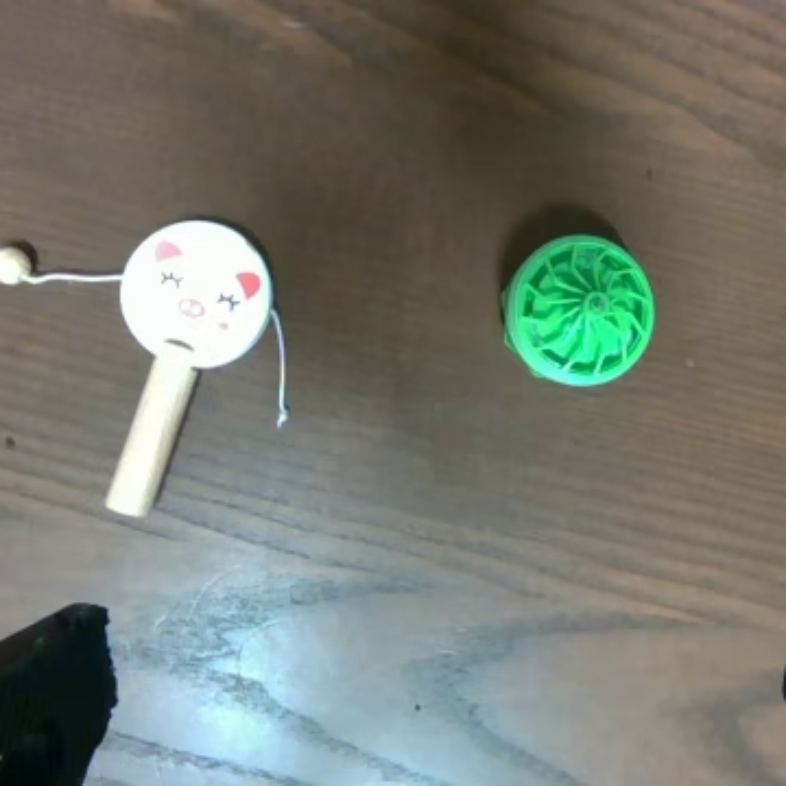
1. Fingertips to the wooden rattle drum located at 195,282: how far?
18.2cm.
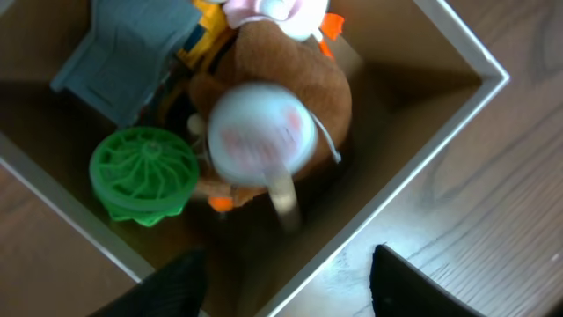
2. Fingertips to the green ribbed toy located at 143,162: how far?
9.1cm.
